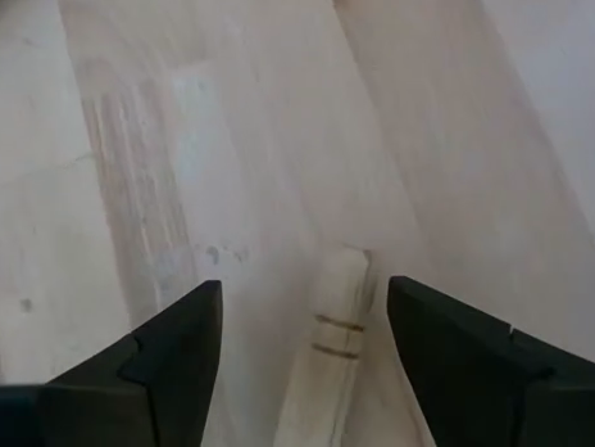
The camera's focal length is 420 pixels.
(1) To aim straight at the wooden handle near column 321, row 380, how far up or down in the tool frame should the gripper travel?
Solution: 26 mm down
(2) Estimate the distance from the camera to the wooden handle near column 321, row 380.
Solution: 115 mm
